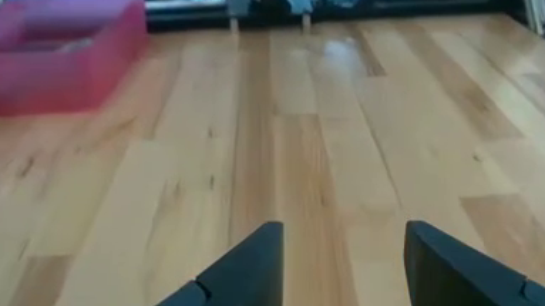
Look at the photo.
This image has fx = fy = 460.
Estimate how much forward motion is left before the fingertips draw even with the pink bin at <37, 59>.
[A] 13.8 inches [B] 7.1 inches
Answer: [A] 13.8 inches
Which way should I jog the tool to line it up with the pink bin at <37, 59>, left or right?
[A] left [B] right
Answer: [A] left
